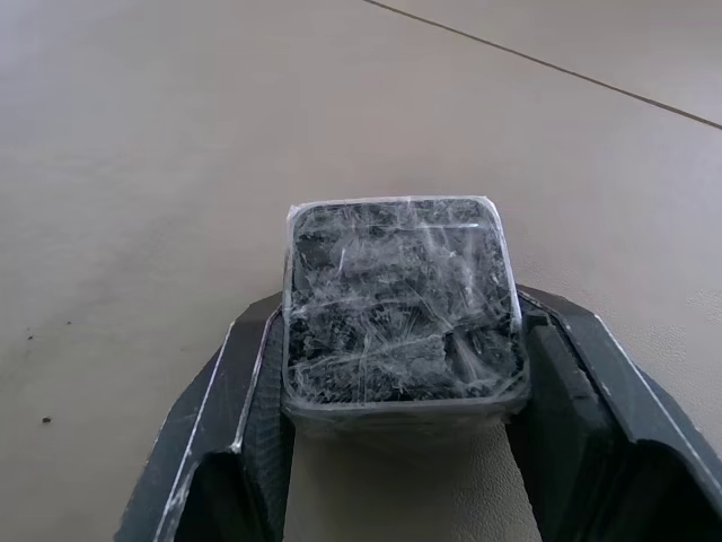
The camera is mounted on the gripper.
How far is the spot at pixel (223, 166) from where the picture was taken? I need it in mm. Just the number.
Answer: 129
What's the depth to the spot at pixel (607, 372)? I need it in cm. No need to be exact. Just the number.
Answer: 6
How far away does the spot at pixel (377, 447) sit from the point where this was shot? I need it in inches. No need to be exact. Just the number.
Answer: 3
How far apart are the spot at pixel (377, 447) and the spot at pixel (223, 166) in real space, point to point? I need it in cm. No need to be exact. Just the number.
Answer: 9
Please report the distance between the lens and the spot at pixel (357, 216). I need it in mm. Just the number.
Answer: 86
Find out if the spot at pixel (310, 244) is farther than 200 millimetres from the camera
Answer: No.
